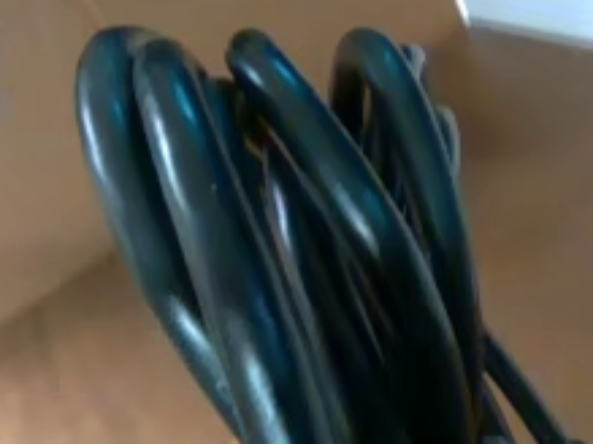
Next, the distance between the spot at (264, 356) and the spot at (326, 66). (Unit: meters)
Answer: They're about 1.012 meters apart.
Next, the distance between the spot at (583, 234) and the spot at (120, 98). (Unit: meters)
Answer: They're about 0.649 meters apart.
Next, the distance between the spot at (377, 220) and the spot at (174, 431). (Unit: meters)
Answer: They're about 0.663 meters apart.
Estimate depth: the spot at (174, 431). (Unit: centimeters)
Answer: It's about 72.2 centimeters away.
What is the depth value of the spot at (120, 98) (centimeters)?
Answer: Its depth is about 8.9 centimeters.
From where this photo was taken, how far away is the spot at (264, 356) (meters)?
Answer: I'd say 0.079 meters.
